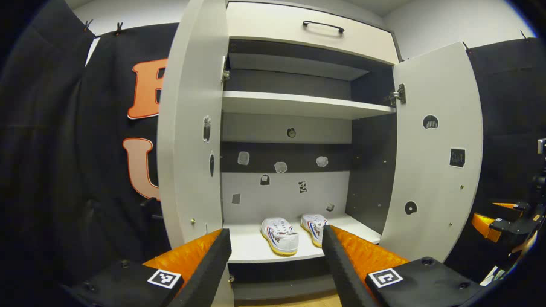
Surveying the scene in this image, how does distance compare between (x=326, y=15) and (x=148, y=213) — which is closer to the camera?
(x=326, y=15)

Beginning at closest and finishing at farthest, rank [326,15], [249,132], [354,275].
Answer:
[354,275] < [326,15] < [249,132]

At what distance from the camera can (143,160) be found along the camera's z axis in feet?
2.350

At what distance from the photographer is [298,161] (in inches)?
28.76

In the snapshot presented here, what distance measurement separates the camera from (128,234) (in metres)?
0.723

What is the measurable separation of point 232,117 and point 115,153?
0.610 m

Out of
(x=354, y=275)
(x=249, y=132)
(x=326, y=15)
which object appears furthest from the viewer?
(x=249, y=132)

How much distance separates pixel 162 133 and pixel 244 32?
0.427 metres

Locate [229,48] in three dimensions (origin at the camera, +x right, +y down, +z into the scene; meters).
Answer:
(-0.124, -0.333, 0.460)

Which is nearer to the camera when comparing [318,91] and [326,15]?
[326,15]

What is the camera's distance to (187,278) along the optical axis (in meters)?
0.076

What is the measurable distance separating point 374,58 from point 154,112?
878mm

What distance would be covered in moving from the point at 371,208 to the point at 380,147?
0.861 feet

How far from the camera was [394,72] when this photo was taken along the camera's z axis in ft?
1.604

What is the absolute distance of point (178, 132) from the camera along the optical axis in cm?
14.1

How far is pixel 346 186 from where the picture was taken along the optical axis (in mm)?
806

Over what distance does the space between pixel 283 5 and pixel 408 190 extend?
28.44 inches

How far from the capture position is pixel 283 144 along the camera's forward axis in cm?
70.4

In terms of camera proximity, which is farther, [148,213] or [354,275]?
[148,213]

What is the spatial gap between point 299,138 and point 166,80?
62.6 centimetres

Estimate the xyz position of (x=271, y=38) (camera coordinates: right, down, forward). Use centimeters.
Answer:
(-0.5, -33.3, 41.6)

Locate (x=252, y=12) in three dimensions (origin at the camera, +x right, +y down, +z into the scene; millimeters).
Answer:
(-60, -430, 390)

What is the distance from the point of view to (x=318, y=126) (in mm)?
734
